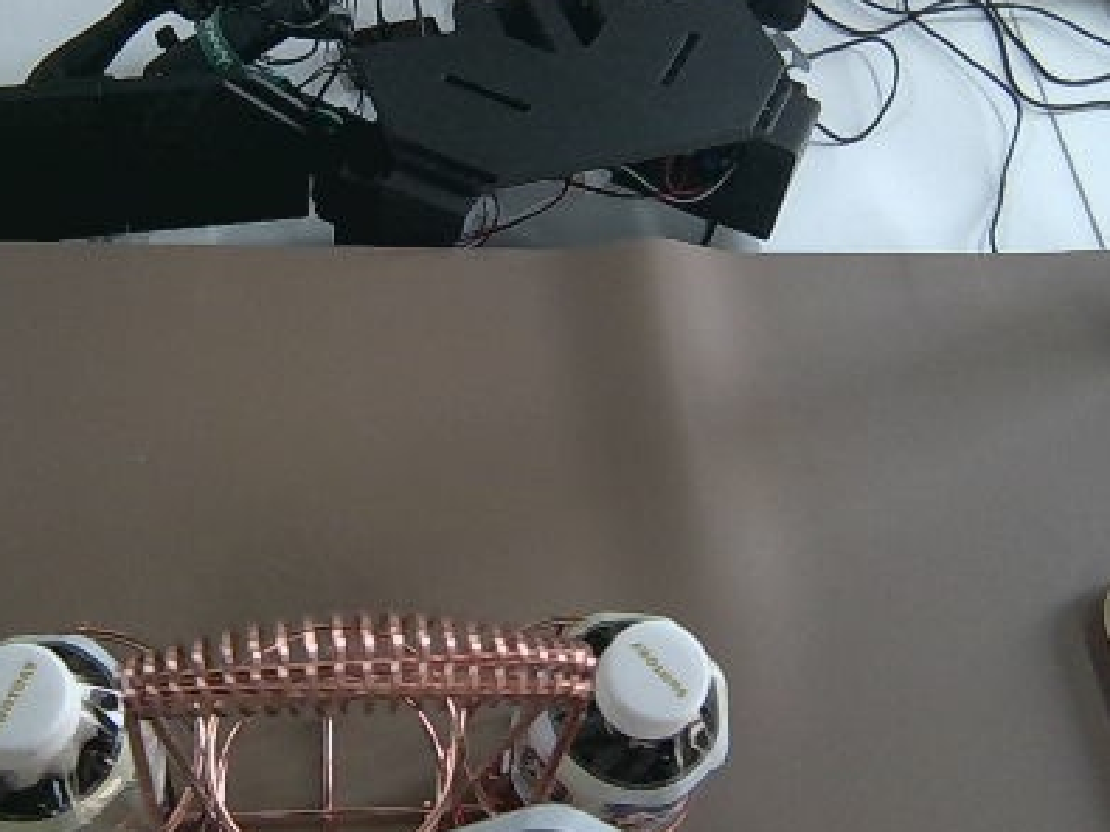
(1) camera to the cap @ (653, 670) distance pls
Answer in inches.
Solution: Looks like 15.8 in.
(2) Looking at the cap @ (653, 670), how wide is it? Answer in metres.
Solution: Around 0.037 m across.
